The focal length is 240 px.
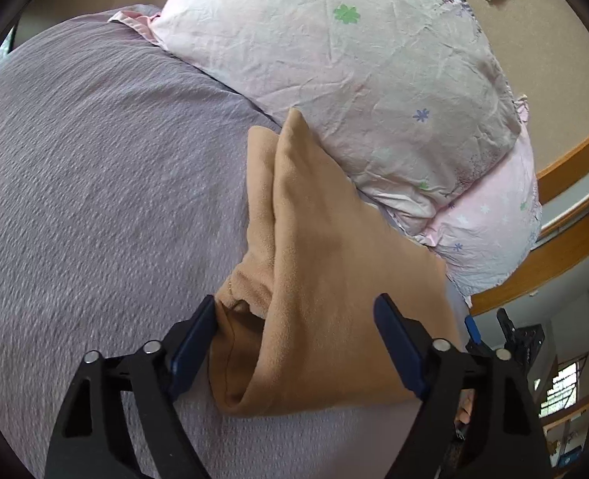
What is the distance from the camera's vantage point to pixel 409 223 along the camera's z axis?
1.230 ft

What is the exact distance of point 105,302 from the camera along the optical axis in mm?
80

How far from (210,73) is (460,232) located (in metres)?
0.511

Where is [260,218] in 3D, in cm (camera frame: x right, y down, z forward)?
(-2.0, -1.2, 13.8)

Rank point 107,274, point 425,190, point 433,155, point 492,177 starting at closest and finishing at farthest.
point 107,274 → point 433,155 → point 425,190 → point 492,177

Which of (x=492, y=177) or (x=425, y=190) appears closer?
(x=425, y=190)

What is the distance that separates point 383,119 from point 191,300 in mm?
245

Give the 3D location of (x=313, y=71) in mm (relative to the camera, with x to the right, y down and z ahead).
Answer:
(17, -156, 181)

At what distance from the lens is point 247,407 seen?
3.40 inches

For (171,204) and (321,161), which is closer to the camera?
(171,204)

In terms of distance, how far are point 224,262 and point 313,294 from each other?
2.18 inches

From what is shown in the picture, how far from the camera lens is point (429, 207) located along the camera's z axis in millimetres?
349

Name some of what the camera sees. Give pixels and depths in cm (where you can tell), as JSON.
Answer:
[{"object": "purple bedspread", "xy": [107, 185], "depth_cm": 9.9}, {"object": "tan towel", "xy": [322, 262]}]

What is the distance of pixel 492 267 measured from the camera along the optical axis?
46.3cm

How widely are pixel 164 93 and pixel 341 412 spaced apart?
289 millimetres

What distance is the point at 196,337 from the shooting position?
8.2 cm

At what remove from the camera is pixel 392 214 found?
1.228 feet

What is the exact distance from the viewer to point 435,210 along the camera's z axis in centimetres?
37.3
